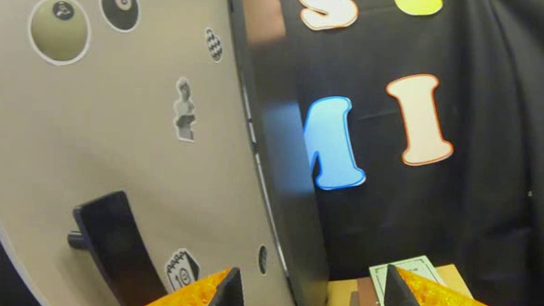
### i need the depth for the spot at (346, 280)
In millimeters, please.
662 millimeters

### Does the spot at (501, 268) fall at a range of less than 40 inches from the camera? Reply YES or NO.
YES

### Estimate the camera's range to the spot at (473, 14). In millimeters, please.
601 millimeters

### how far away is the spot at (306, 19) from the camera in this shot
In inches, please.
28.2 inches

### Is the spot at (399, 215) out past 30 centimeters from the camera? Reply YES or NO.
YES

